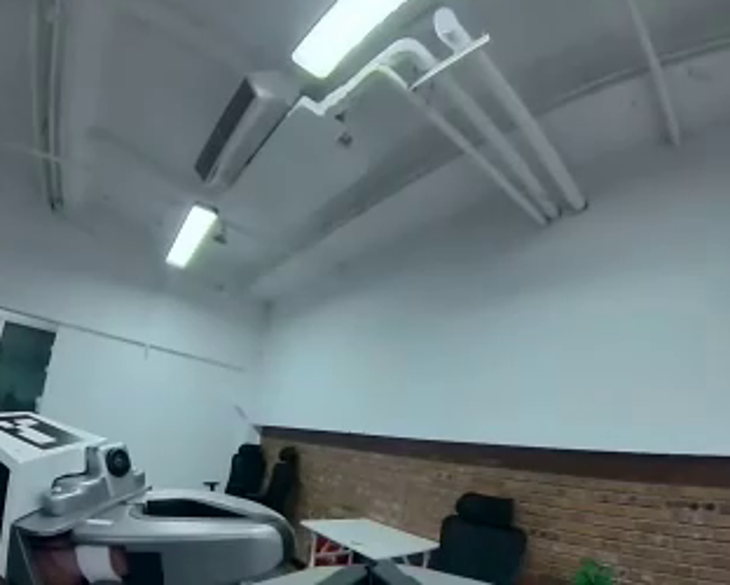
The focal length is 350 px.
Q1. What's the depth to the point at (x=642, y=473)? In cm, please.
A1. Approx. 120.7 cm

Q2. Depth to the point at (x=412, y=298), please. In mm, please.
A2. Approx. 2689 mm

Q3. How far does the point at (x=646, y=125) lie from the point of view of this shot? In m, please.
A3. Approx. 1.644 m

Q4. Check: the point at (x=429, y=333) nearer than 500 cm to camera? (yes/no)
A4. Yes

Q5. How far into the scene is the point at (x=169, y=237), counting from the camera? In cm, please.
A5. Approx. 392.2 cm

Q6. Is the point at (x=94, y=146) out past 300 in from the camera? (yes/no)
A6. No

